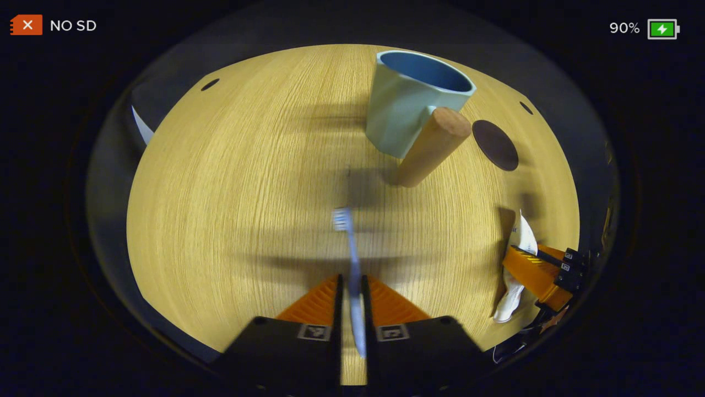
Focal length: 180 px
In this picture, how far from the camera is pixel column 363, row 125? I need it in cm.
20.4

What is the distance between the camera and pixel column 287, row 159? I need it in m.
0.193

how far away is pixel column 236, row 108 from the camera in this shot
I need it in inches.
9.0

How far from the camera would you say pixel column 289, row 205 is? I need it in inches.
7.1

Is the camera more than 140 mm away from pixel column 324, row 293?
No

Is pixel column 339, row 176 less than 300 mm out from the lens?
Yes

